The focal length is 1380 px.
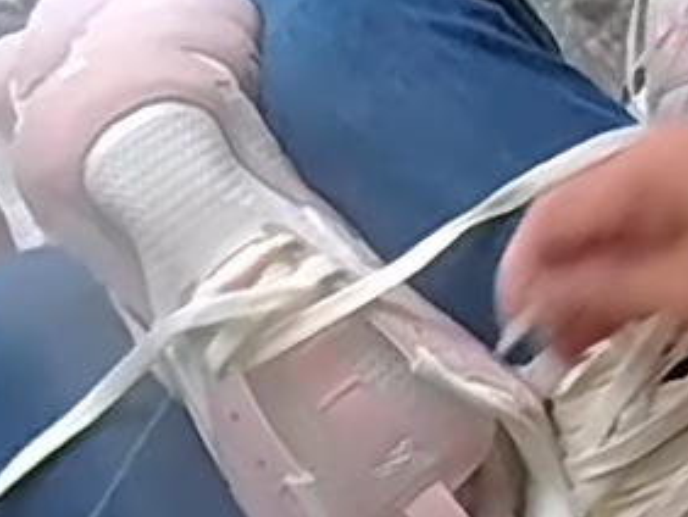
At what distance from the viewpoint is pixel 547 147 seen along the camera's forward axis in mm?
486

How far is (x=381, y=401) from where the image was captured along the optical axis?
455 mm

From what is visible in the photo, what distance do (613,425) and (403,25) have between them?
16.0 centimetres

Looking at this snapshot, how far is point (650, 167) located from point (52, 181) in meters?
0.21

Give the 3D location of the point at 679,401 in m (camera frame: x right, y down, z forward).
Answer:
(0.109, 0.046, 0.447)

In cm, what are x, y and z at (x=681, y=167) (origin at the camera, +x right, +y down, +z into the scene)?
(8.7, -2.3, 34.8)

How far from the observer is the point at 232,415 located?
1.474 feet

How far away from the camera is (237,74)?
520 millimetres

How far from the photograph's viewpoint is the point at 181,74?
1.563ft

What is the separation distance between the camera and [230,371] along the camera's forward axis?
1.468ft

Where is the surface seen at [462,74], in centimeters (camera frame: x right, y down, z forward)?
(4.2, -6.6, 48.9)

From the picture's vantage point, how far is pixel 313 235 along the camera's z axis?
484 mm

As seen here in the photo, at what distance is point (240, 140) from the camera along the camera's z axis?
0.49 m

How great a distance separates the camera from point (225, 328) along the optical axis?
1.457 feet

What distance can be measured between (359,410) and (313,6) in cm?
15.2
